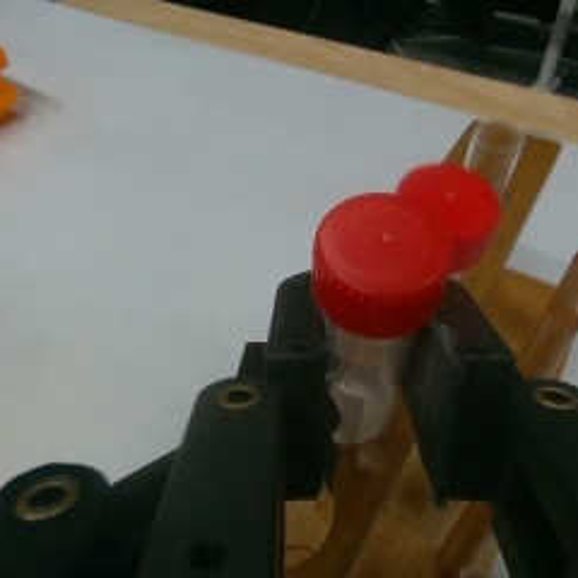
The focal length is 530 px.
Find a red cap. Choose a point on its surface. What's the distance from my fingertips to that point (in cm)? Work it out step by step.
Where the fingertips would meet: at (356, 318), depth: about 11.2 cm
Red cap: at (451, 191), depth: about 9.9 cm
Ahead = object depth - fingertip depth = 9.9 - 11.2 = -1.3 cm
Right of the fingertips: about 1.7 cm
Down from the fingertips: about -2.5 cm
Total distance = sqrt(ahead^2 + right^2 + down^2) = sqrt((-1.3)^2 + 1.7^2 + (-2.5)^2) = 3.3 cm
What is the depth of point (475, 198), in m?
0.099
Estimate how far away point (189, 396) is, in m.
0.222
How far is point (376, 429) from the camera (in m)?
0.095
